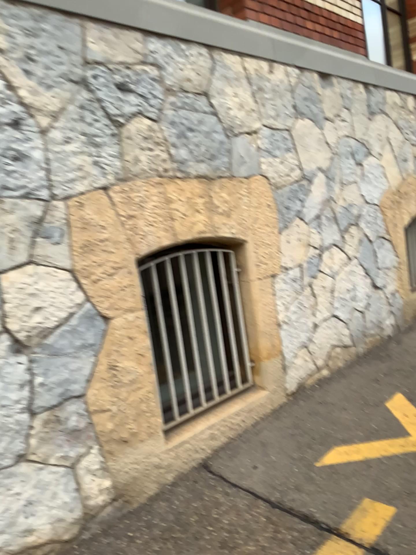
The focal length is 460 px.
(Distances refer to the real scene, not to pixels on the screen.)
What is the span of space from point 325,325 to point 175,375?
1.45 meters

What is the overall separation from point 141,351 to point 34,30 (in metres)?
1.54

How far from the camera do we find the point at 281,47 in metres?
3.21

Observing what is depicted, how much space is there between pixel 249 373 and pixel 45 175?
1.83m

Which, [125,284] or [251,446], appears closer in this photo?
[125,284]

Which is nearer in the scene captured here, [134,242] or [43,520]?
[43,520]

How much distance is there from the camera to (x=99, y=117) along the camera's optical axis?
219 cm

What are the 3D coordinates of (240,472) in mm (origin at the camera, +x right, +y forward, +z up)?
(173, 2350, -1037)

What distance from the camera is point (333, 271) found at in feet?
11.9

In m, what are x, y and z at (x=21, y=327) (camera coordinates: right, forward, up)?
(-0.77, 1.89, -0.23)

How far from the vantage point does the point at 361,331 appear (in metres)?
3.93

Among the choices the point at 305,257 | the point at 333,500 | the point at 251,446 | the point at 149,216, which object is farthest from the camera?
the point at 305,257

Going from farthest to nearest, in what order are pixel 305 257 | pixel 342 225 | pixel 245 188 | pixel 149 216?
pixel 342 225, pixel 305 257, pixel 245 188, pixel 149 216

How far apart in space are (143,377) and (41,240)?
85 centimetres

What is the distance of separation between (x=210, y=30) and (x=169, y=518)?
2.63 m

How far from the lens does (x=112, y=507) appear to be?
217 cm

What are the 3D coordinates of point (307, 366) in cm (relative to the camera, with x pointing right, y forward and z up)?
(74, 335, -70)

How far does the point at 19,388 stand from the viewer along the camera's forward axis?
1883 millimetres

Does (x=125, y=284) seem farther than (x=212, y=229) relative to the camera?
No

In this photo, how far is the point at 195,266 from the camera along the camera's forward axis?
2.71 meters

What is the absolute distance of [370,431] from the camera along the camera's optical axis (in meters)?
2.58

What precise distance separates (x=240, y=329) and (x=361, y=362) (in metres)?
1.27

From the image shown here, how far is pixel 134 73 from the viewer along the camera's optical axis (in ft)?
7.68
